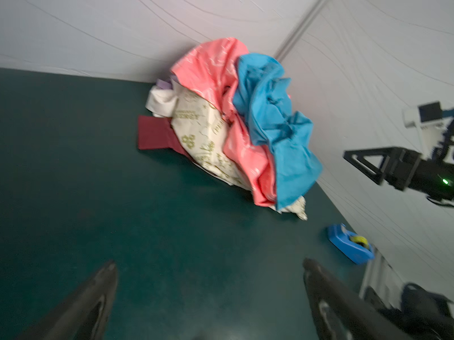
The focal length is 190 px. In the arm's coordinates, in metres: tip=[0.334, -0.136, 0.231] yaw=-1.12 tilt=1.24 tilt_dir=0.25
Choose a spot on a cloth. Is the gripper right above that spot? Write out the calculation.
Cloth: pixel (205, 71)
Going straight down, the gripper lands at: (120, 319)
Error right in the image ~ 0.036 m
Error up in the image ~ 0.393 m
Image right, in the arm's axes = (cos(yaw), sin(yaw)) = (cos(-1.12), sin(-1.12)) = (0.436, -0.900)
Image up, in the arm's axes = (-sin(yaw), cos(yaw)) = (0.900, 0.436)
Move = error right * image right + error up * image up = 0.036 * (0.436, -0.900) + 0.393 * (0.900, 0.436) = (0.369, 0.139) m
New position = tip + move = (0.334, -0.136) + (0.369, 0.139) = (0.703, 0.003) m
Distance to move = sqrt(0.369**2 + 0.139**2) = 0.394 m
Lined up (within 0.02 m)? 0.394 >= 0.02, so no
